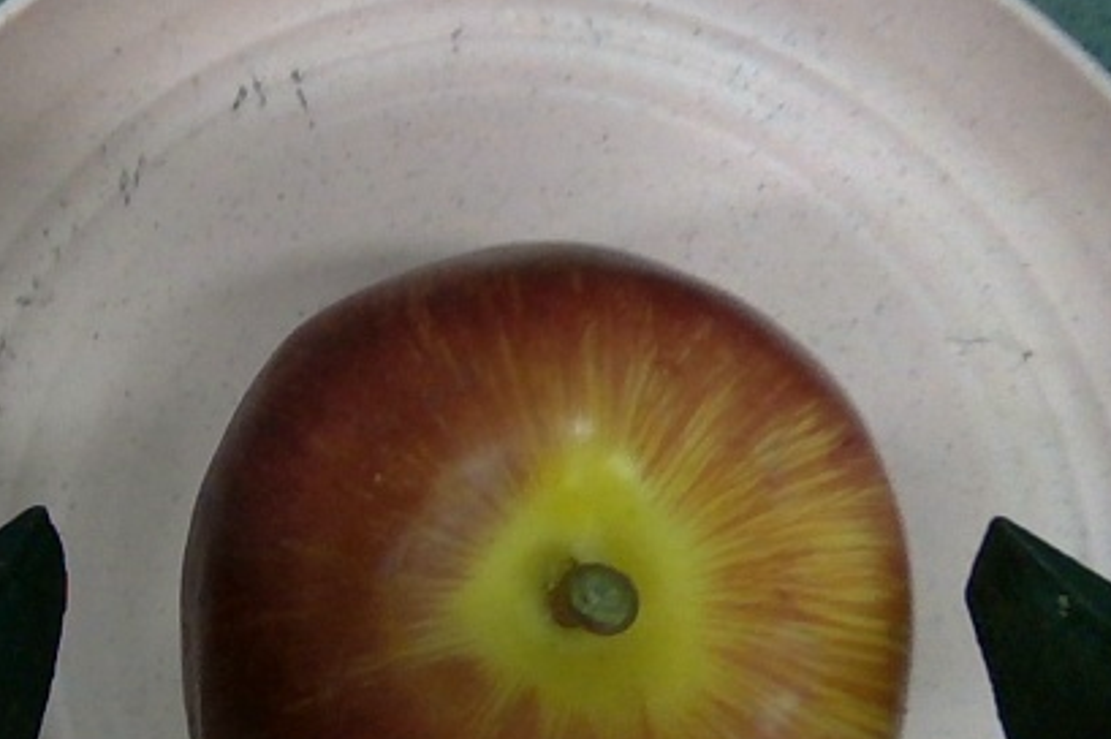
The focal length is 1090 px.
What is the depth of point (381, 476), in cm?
9.5
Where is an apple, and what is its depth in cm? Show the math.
Position in the image: (550, 569)
Endpoints: (183, 618), (908, 618)
Size in the image = 908 - 183 = 725 px
Actual size ≈ 6.5 cm
Distance from the camera = focal length × actual size / size in the image = 1090 × 6.5 / 725 = 9.8 cm
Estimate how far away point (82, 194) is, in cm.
16.1
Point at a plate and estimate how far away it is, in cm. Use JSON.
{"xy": [373, 55], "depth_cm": 17.1}
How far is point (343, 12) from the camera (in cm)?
16.8
